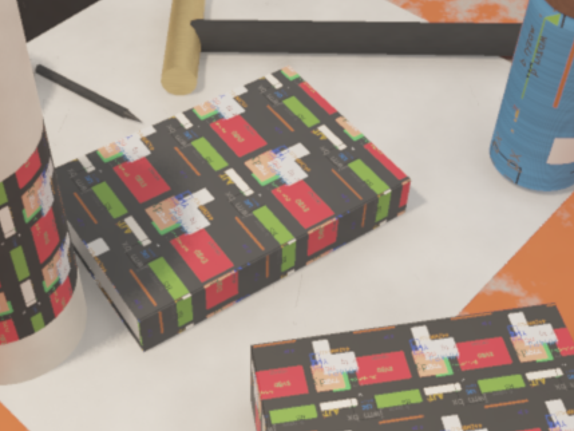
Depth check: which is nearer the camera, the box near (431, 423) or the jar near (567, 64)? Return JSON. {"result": "box"}
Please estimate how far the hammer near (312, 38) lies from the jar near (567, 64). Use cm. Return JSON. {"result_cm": 21.7}
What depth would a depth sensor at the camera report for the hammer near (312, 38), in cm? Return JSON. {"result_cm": 69.4}
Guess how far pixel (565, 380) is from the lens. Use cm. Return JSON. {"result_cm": 46.1}
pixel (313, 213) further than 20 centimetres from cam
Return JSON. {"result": true}
